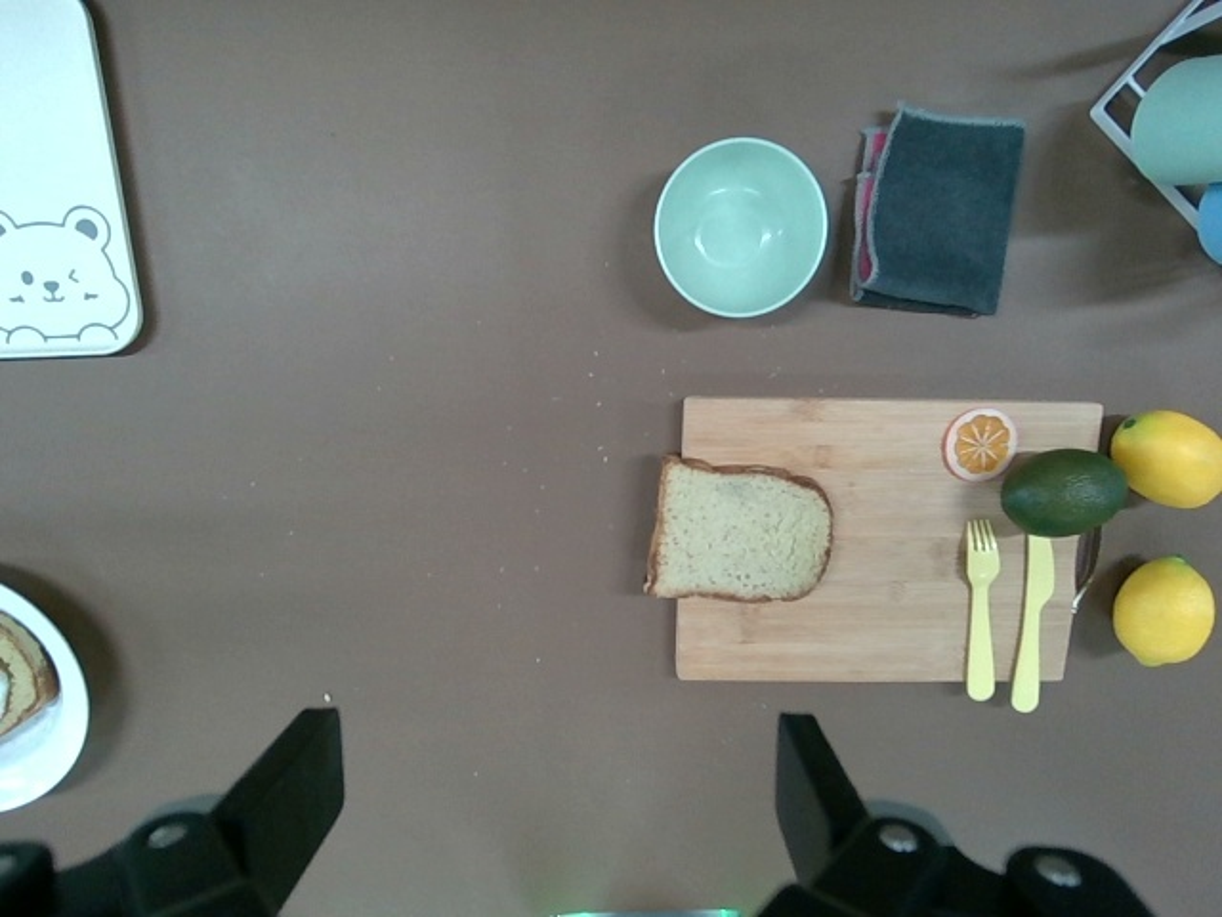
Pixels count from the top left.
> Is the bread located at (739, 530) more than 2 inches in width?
Yes.
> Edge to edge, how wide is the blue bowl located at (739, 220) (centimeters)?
Roughly 11.9 centimeters.
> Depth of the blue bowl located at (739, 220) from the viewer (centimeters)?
Approximately 53.8 centimeters.
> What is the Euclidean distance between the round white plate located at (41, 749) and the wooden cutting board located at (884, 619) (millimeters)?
725 millimeters
